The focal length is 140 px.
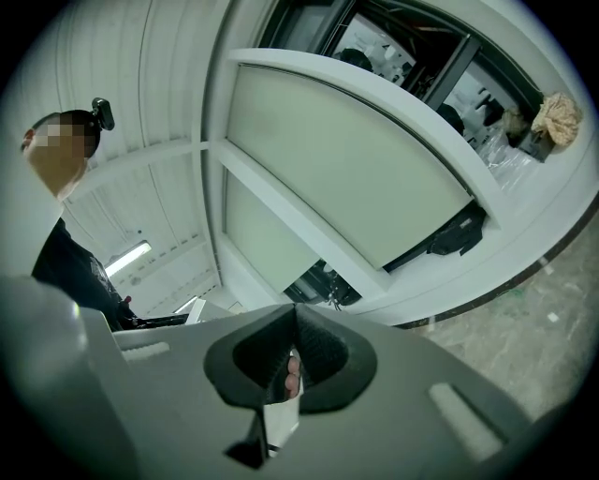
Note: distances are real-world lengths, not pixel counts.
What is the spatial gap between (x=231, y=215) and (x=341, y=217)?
1661mm

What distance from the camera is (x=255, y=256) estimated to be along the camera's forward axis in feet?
6.73

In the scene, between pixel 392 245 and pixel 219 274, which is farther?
pixel 219 274

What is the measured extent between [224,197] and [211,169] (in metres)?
0.48

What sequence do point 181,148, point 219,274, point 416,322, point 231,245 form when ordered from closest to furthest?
point 416,322, point 181,148, point 231,245, point 219,274

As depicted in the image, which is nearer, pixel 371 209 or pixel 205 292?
pixel 371 209

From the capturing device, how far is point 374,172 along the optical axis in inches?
25.36

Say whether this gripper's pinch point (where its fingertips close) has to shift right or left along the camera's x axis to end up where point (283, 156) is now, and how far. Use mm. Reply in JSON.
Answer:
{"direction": "left", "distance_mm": 102}

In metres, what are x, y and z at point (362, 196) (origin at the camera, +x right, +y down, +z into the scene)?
(0.365, -0.223, 0.743)

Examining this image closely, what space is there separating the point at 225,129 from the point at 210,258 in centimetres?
279.9

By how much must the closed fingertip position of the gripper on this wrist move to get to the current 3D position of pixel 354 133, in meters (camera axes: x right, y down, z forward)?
(0.297, -0.580, 0.502)

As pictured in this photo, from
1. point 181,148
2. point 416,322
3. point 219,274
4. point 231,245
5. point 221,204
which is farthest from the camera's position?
point 219,274

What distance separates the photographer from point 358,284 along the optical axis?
36.33 inches

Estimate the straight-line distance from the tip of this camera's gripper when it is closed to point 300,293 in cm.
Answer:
223.9

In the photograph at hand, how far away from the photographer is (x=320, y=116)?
2.155 ft

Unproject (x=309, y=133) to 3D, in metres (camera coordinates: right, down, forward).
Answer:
(0.068, -0.621, 0.749)

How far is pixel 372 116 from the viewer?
0.51 meters

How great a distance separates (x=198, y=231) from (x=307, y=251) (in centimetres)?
217.5

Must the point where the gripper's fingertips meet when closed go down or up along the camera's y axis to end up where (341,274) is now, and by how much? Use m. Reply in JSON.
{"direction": "down", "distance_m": 0.227}

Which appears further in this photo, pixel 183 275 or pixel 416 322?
pixel 183 275

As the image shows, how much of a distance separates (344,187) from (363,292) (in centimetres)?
74.5

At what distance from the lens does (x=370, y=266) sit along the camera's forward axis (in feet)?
2.94

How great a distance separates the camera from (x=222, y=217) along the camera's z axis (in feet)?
6.92

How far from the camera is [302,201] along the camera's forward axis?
102.5 centimetres

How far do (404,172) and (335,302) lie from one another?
1076 millimetres

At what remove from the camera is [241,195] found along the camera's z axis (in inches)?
62.00

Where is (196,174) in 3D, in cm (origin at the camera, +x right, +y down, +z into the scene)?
(-119.4, -71.3, 136.9)
